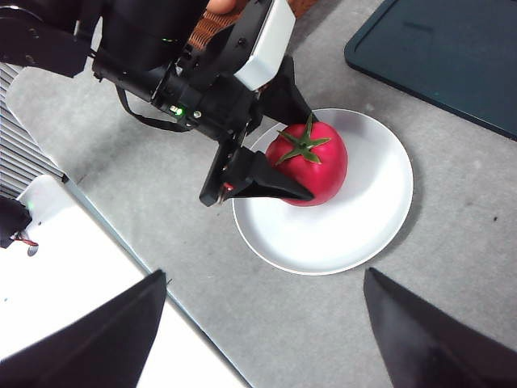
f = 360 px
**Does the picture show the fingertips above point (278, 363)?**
Yes.

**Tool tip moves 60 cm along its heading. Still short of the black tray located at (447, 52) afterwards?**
No.

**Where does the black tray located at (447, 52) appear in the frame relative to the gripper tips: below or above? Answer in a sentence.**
In the frame, the black tray located at (447, 52) is above the gripper tips.

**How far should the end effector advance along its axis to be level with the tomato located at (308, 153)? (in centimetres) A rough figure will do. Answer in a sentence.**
Measured along the approach axis, the fingertips are short of the tomato located at (308, 153) by 20 cm.

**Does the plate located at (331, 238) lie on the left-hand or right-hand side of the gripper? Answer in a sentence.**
To reach the plate located at (331, 238), the hand has to go right.

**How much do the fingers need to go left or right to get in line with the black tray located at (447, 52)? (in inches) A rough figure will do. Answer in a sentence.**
Relative to the jaws, the side-to-side position of the black tray located at (447, 52) is 8 in to the right.

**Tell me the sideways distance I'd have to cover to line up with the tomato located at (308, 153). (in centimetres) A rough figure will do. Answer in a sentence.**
Seen from the wrist camera, the tomato located at (308, 153) is offset from the fingertips by 4 cm to the right.

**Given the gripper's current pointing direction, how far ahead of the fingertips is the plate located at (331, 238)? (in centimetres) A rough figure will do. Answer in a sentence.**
To be level with the plate located at (331, 238), the gripper must still advance 21 cm.

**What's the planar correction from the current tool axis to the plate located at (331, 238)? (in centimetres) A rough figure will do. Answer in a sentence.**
Aligning the claw with the plate located at (331, 238) in gripper coordinates takes 7 cm to the right and 10 cm down.

